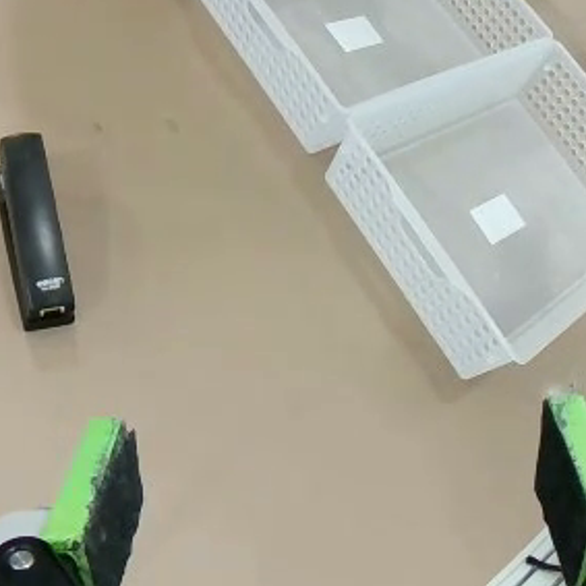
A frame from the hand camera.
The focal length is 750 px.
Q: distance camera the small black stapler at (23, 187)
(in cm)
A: 42.7
